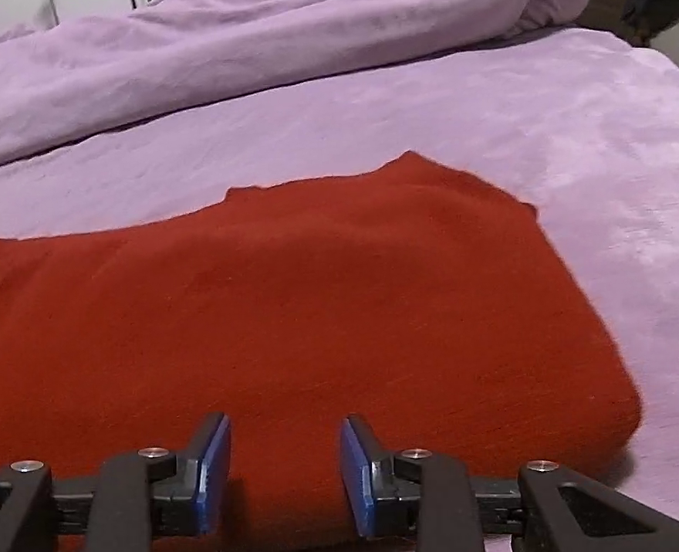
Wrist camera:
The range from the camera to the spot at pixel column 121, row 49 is 75.5 centimeters.
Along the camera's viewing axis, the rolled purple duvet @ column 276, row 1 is 70.6 centimeters out.
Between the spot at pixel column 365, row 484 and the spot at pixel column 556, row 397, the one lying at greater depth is the spot at pixel column 556, row 397.
